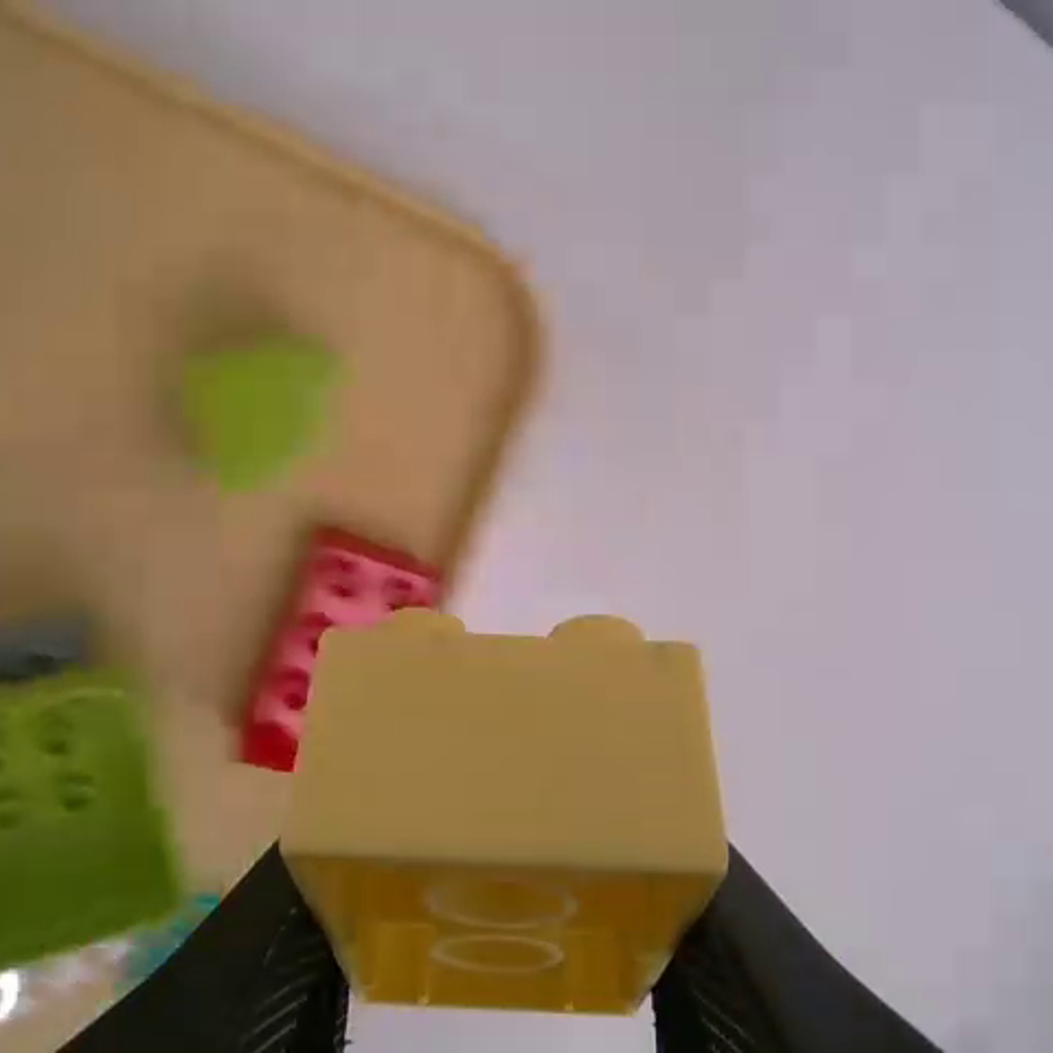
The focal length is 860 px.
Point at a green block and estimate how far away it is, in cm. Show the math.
Position in the image: (253, 395)
Edge pixels: (191, 430), (327, 394)
Span in pixels = sqrt((327 - 191)**2 + (430 - 394)**2) = 141 px
Physical span ~ 3.4 cm
Distance from the camera = focal length * physical span / span in pixels = 860 * 3.4 / 141 = 20.7 cm
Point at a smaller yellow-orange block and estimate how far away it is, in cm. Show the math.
Position in the image: (505, 843)
Edge pixels: (292, 800), (719, 820)
Span in pixels = sqrt((719 - 292)**2 + (820 - 800)**2) = 427 px
Physical span ~ 3.2 cm
Distance from the camera = focal length * physical span / span in pixels = 860 * 3.2 / 427 = 6.4 cm
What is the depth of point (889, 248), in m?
0.27
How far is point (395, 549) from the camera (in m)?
0.24
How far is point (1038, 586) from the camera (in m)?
0.34
